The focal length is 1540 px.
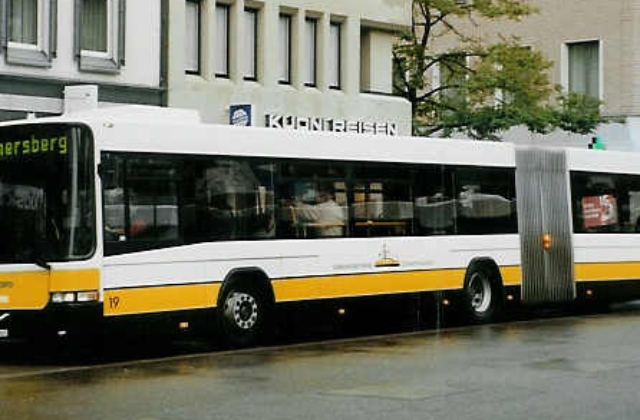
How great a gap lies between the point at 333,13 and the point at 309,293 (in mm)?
12985

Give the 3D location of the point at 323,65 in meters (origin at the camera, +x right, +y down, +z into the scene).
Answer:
(0.08, -3.11, 33.01)

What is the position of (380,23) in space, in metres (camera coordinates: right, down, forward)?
(1.38, -4.23, 34.82)

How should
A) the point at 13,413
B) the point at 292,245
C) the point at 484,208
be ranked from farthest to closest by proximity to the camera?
the point at 484,208 → the point at 292,245 → the point at 13,413

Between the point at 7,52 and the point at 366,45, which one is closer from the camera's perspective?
the point at 7,52

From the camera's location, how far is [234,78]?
30.5 meters

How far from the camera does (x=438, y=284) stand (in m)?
24.0

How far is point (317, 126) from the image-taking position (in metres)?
32.6

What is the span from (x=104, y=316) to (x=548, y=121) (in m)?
22.4

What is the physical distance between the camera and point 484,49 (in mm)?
38918

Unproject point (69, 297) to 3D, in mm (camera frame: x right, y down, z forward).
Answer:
(-2926, 1020, 18145)

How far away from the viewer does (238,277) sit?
20334mm

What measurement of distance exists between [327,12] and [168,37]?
5.67 meters

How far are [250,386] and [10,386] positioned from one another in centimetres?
254

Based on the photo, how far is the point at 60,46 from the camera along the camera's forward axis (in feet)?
85.3

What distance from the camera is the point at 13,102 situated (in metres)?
24.8

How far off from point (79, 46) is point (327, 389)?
43.5ft

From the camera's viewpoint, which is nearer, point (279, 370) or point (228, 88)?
point (279, 370)

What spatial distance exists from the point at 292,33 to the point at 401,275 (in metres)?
10.3

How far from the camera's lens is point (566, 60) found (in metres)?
46.5

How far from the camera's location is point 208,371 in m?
16.8

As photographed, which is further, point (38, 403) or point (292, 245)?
point (292, 245)

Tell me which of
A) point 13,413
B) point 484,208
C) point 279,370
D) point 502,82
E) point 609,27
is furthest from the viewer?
point 609,27
